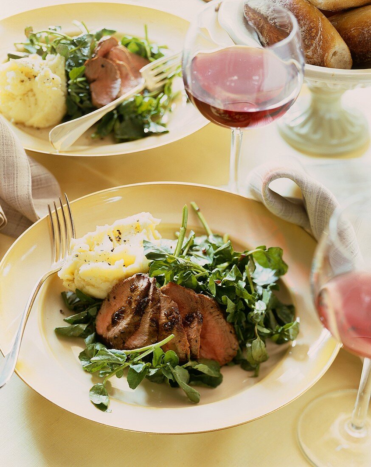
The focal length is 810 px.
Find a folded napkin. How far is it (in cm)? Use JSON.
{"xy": [294, 206], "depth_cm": 72.3}
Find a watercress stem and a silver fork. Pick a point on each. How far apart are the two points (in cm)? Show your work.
Watercress stem: at (139, 357), depth ≈ 61.6 cm
Silver fork: at (86, 121), depth ≈ 81.8 cm
Offset in the image plane ≈ 21.8 cm
Depth offset = 81.8 - 61.6 = 20.2 cm
Distance = √(offset in the image plane² + depth offset²) = √(21.8² + 20.2²) = 29.7 cm
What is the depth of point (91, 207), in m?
0.75
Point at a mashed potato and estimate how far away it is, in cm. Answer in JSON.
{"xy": [108, 255], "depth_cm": 67.8}
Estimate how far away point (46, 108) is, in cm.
83.9
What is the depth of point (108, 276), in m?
0.66
